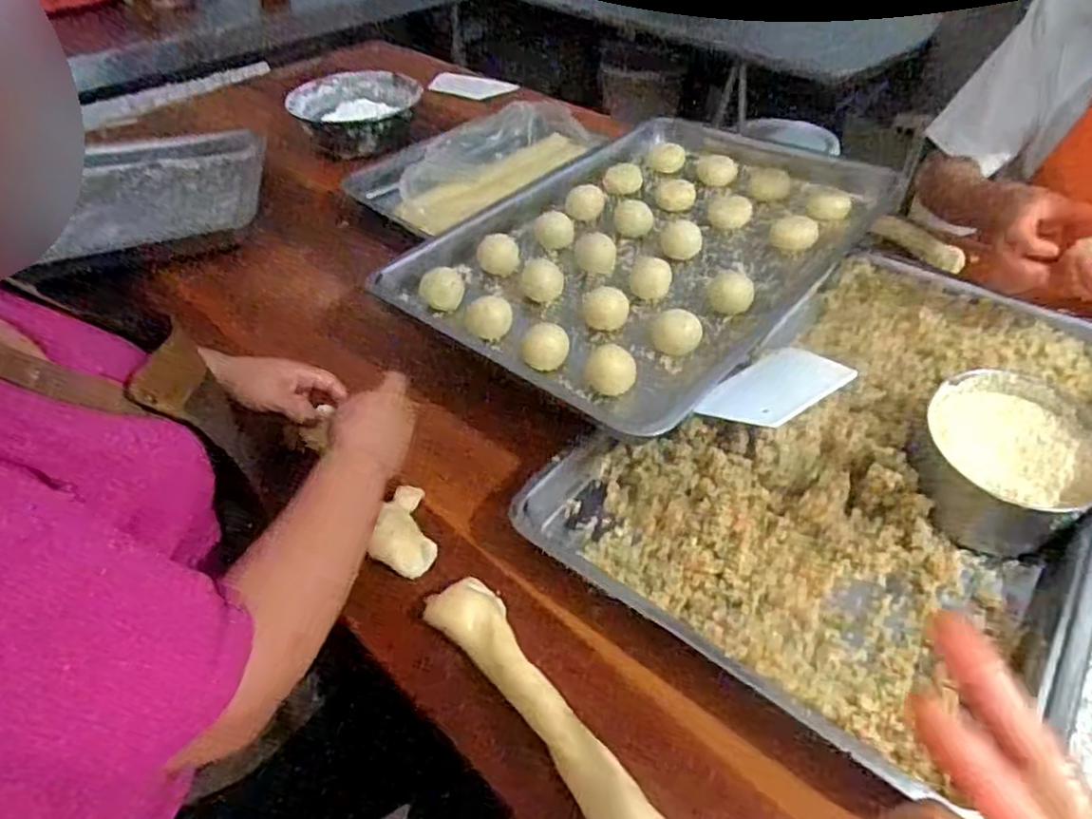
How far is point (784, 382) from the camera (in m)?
0.65
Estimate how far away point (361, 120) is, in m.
1.13
